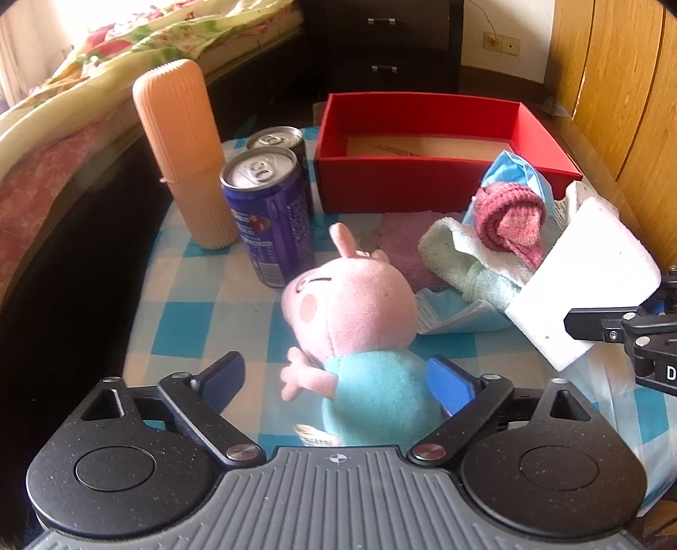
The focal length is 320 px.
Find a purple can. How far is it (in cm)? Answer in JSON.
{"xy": [269, 216], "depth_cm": 19.5}
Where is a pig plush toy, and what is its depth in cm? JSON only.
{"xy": [360, 326], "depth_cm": 15.8}
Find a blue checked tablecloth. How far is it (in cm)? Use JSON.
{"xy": [186, 322], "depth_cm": 25.1}
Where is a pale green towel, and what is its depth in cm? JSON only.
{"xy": [470, 267], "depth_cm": 20.2}
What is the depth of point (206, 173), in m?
0.229
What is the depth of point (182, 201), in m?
0.240
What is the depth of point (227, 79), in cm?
57.2
